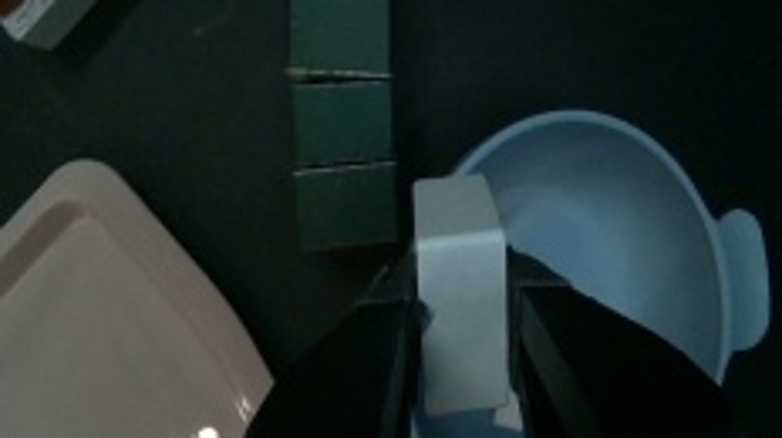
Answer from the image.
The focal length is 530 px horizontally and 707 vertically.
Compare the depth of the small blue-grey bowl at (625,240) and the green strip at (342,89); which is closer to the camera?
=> The green strip
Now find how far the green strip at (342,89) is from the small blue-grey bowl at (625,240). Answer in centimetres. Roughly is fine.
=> 14 cm
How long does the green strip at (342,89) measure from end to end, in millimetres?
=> 38 mm
